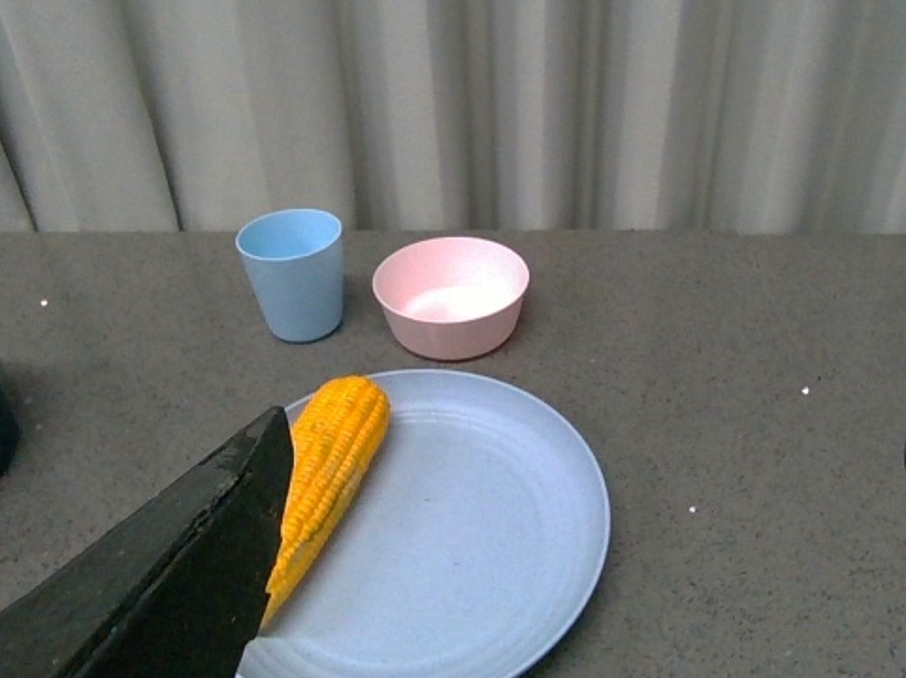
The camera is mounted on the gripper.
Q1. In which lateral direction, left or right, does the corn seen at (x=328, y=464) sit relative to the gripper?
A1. left

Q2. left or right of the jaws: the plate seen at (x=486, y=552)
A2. left

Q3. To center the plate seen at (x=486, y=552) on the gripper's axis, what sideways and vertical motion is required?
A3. 28 mm to the left, 270 mm down

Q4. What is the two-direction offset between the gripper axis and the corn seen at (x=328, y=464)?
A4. 115 mm to the left, 233 mm down

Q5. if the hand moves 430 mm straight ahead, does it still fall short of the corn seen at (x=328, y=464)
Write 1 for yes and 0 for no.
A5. 0

